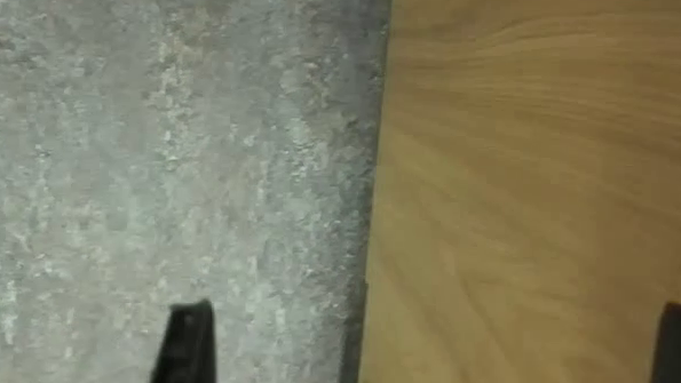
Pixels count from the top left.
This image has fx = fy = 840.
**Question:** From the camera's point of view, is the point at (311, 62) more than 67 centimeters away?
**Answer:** Yep

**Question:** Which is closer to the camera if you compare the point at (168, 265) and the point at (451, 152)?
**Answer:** point at (451, 152)

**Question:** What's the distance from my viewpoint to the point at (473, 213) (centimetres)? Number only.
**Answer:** 47.8

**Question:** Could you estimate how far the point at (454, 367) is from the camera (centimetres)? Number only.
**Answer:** 49.3

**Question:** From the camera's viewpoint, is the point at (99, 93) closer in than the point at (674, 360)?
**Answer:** Nope

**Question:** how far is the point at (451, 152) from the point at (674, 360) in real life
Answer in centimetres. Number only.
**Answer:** 37.6

